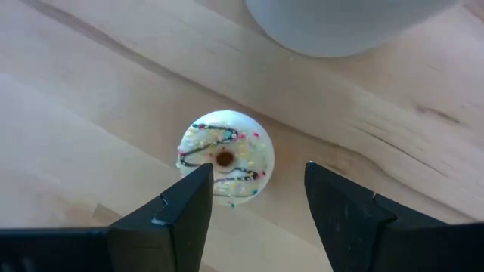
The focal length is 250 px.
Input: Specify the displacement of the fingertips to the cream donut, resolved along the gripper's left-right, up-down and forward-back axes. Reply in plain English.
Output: It needs 18 millimetres to the left, 13 millimetres up and 14 millimetres forward.
